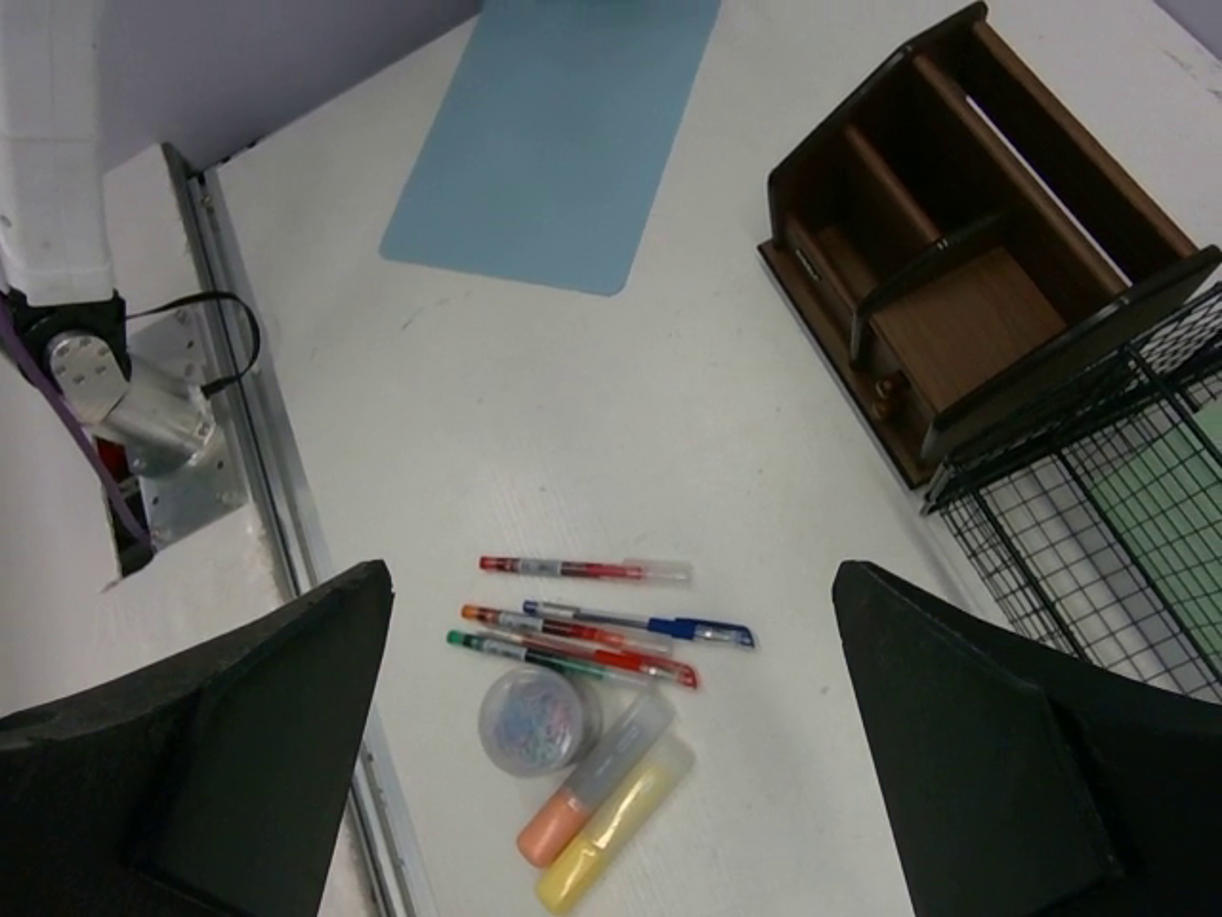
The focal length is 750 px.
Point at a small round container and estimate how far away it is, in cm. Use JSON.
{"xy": [541, 721], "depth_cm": 42.2}
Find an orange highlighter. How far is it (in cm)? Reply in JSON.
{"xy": [642, 725], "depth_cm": 44.8}
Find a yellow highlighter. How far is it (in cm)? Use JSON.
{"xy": [669, 763], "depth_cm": 43.9}
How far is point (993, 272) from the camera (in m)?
0.393
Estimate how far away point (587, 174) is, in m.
0.586
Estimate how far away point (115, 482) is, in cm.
56.8
